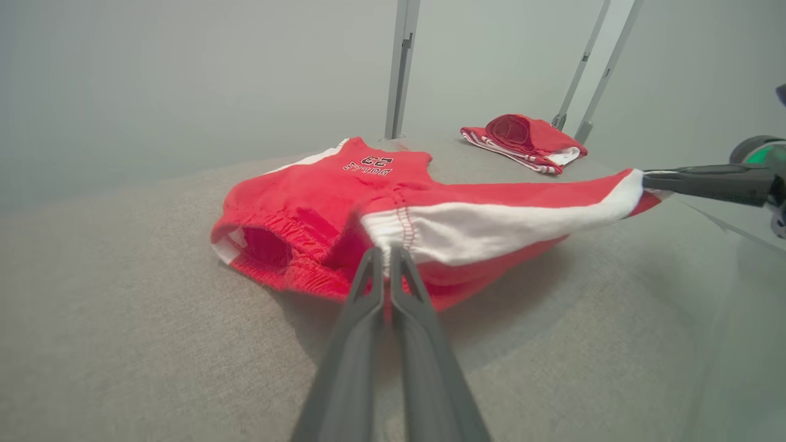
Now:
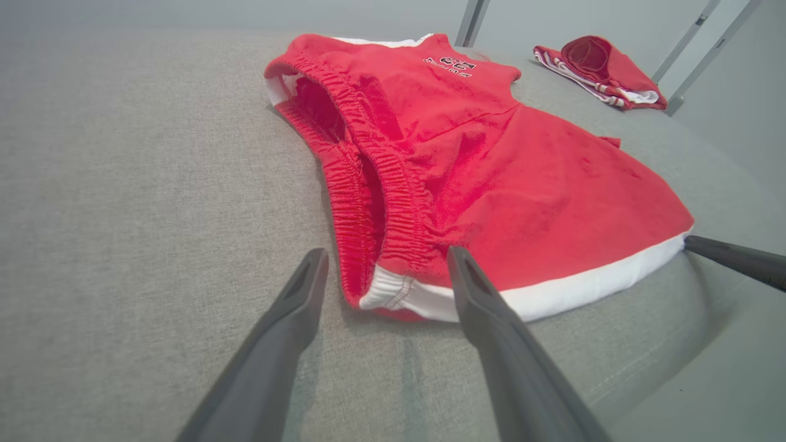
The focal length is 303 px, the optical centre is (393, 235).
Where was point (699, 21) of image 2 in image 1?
[584, 58]
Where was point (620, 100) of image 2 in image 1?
[551, 168]
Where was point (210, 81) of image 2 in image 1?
[154, 275]
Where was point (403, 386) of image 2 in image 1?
out of view
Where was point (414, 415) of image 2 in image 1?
out of view
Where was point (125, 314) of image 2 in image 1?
out of view
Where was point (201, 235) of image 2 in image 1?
out of view
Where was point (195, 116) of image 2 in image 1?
[144, 336]
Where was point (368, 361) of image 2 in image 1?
out of view
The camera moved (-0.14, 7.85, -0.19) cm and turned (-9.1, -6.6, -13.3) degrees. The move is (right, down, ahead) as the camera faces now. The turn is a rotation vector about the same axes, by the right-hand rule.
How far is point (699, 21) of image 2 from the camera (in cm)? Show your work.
In image 1: (584, 58)
Lens distortion: too large to triangulate
Estimated depth ~ 103.9 cm
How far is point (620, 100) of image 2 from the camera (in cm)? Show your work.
In image 1: (551, 168)
Lens distortion: too large to triangulate
Estimated depth ~ 39.5 cm
